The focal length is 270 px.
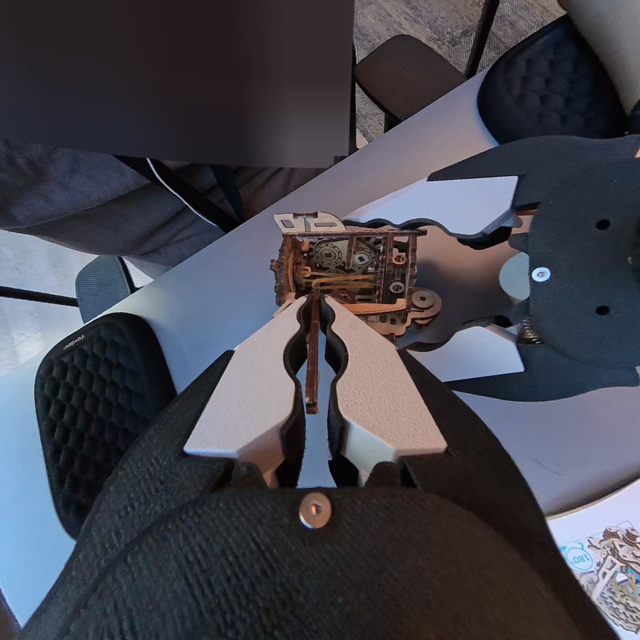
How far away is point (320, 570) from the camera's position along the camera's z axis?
4.3cm

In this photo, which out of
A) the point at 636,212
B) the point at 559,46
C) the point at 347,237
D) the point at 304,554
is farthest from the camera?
the point at 559,46

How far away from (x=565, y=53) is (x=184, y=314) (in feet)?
1.19

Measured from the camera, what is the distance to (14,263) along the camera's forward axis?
1.39m

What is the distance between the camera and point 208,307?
0.814 feet

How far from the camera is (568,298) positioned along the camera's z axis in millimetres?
105

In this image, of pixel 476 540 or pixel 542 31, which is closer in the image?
pixel 476 540

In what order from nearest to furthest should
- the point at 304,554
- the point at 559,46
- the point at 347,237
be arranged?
the point at 304,554 → the point at 347,237 → the point at 559,46

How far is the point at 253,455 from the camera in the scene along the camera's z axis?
6.5 cm

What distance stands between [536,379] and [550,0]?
1.65m

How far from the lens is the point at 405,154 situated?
0.23 meters

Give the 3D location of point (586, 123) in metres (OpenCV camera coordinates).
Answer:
(0.183, -0.136, 0.187)

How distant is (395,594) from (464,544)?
1.4 centimetres

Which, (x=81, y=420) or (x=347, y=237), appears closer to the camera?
(x=347, y=237)

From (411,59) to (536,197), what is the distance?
1.364ft

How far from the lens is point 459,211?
130mm

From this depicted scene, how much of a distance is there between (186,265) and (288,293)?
0.488ft

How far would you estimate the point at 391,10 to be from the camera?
3.794 ft

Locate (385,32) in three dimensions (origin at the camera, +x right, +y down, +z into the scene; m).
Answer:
(0.274, -1.213, 1.145)

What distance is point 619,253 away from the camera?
9.4 centimetres

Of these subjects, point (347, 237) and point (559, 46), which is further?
point (559, 46)

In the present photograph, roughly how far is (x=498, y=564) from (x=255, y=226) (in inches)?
10.27

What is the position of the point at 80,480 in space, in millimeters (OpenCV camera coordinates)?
(-195, 130, 221)
